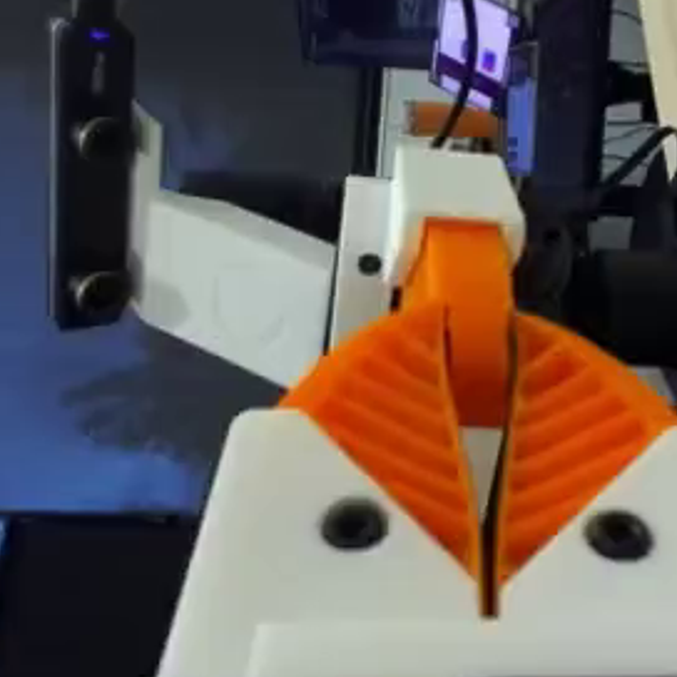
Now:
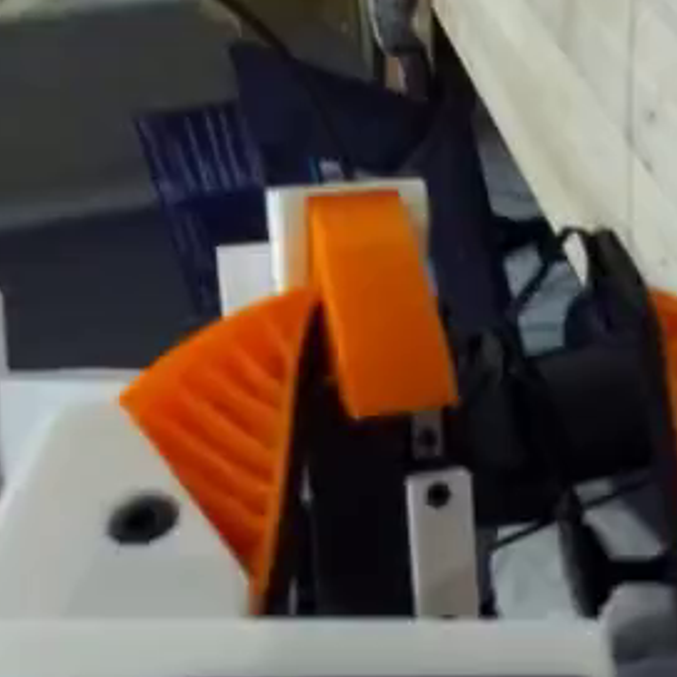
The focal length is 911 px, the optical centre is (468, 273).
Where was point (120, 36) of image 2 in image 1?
out of view
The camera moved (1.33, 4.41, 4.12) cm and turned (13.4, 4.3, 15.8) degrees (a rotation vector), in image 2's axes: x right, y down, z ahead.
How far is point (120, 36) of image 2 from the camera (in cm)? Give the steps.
In image 1: out of view, so can't triangulate
Depth by eye ≈ 281.7 cm
